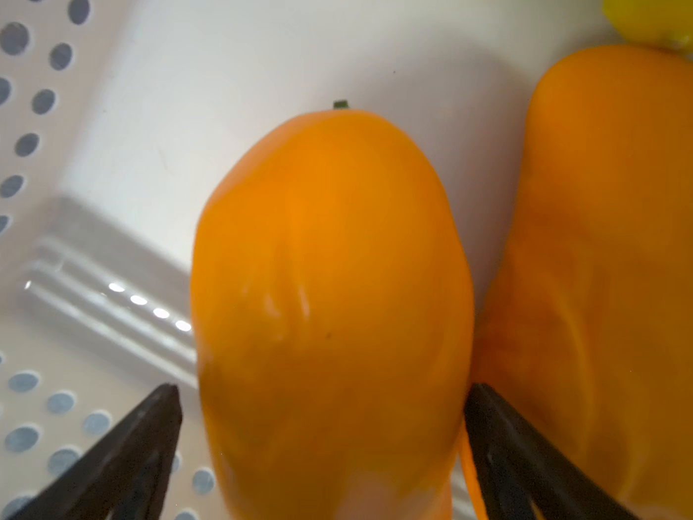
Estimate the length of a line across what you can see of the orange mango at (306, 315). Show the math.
Physical span ≈ 7.0 cm
Endpoints: (191, 315), (473, 315)
Span in the image = 473 − 191 = 282 px
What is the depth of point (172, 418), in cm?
8.5
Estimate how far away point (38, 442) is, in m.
0.112
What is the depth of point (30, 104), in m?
0.101
